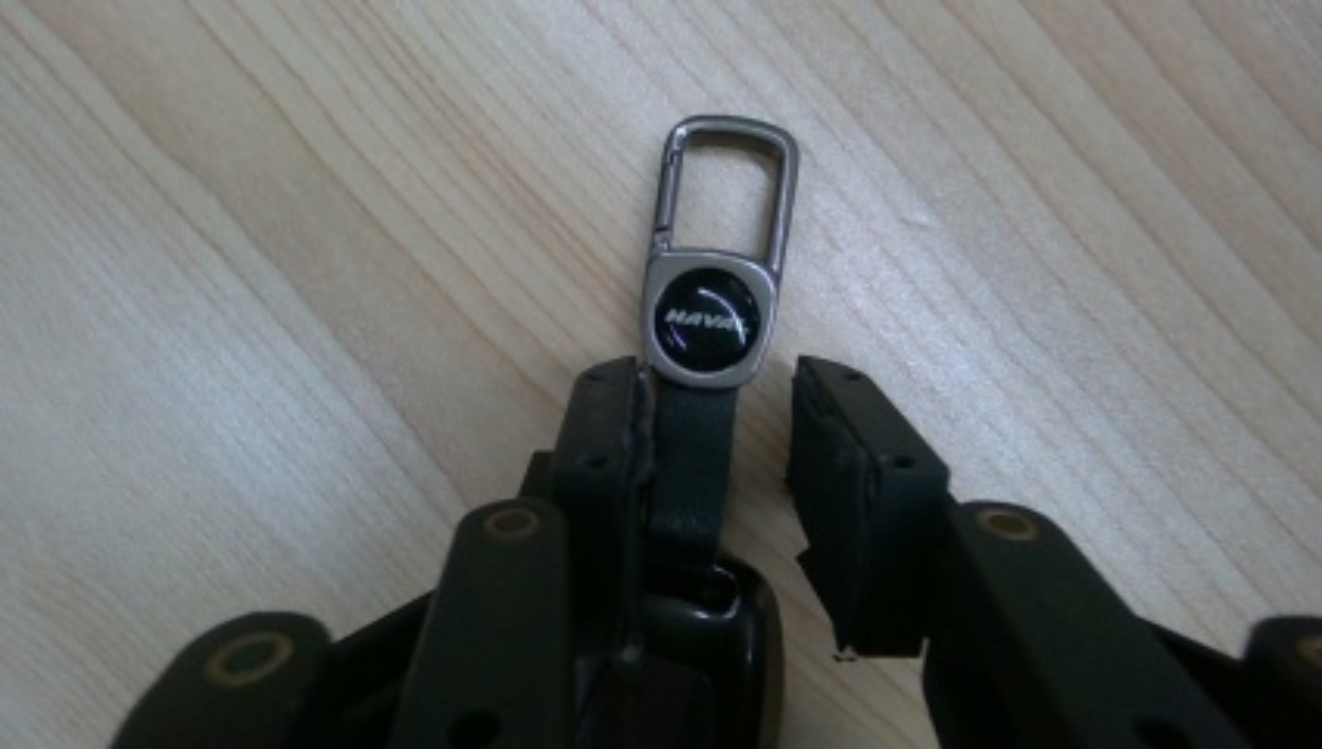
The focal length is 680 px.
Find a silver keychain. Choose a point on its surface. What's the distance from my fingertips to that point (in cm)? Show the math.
Where the fingertips would meet: at (713, 413), depth ≈ 11.2 cm
Silver keychain: at (709, 288), depth ≈ 8.7 cm
Ahead = object depth - fingertip depth = 8.7 - 11.2 = -2.5 cm
Right of the fingertips ≈ -0.3 cm
Down from the fingertips ≈ -1.7 cm
Total distance = √(ahead² + right² + down²) = √((-2.5)² + (-0.3)² + (-1.7)²) = 3.0 cm
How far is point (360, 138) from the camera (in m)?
0.111
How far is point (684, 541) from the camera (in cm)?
8.8
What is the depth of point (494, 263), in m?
0.112
